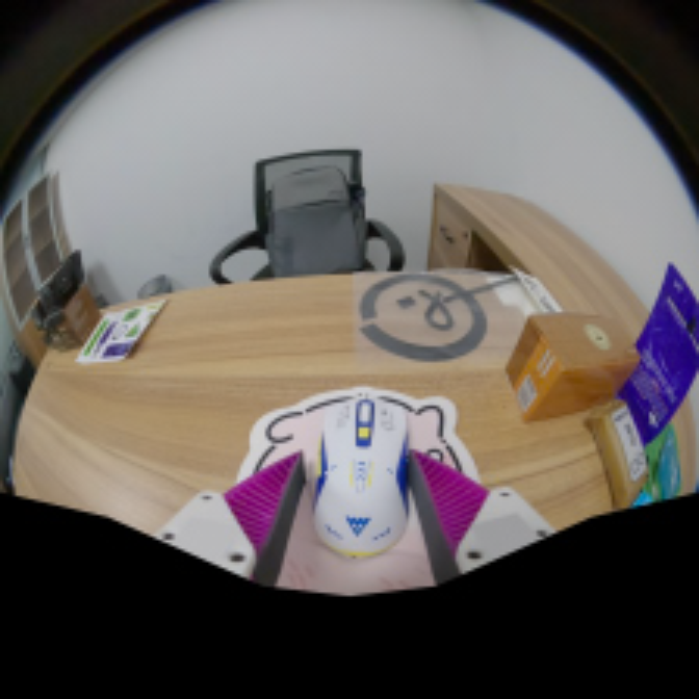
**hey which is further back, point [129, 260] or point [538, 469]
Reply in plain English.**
That would be point [129, 260].

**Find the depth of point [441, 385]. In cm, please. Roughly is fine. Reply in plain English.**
Around 25 cm.

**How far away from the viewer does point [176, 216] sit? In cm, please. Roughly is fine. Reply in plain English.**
I'd estimate 132 cm.

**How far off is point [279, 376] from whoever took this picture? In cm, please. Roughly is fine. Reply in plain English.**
About 27 cm.

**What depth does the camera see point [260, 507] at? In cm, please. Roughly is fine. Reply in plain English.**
Roughly 10 cm.

